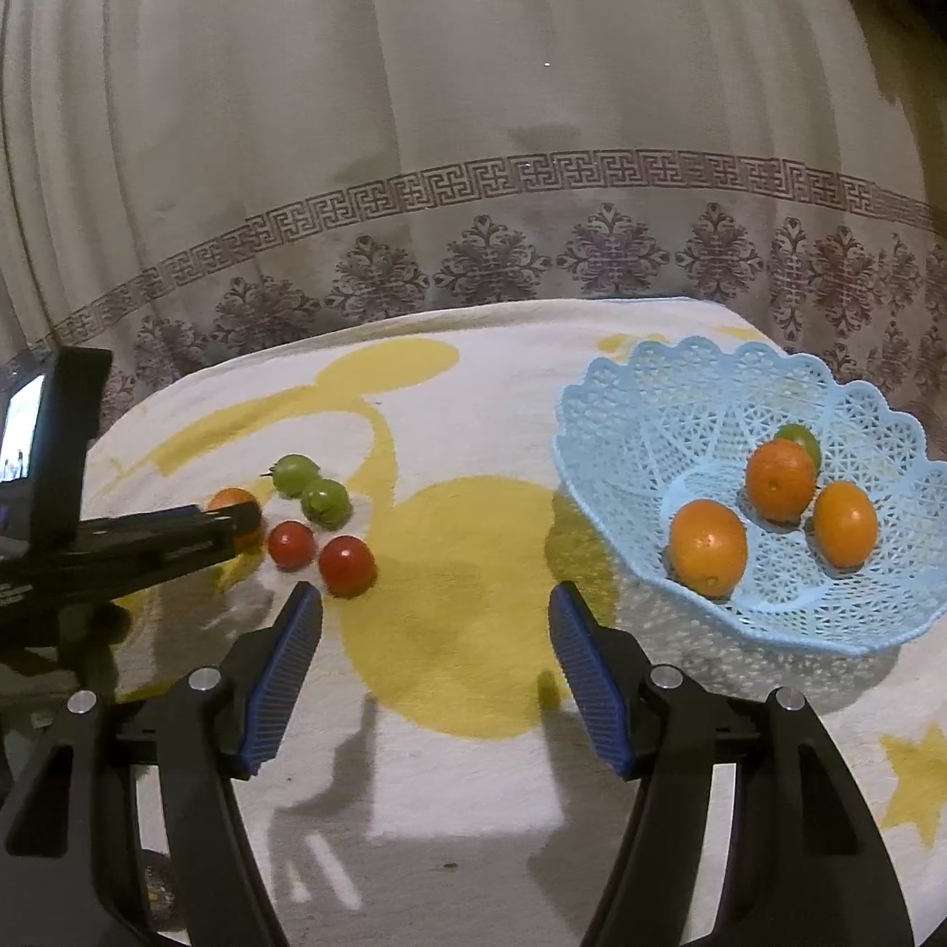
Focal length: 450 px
Could the gripper sweep through the whole right half of the photo and hit the part of the light blue lattice basket at (664, 429)?
Answer: yes
Going by the picture, should the light blue lattice basket at (664, 429) be shifted left or right to make it less off-centre?
Answer: left
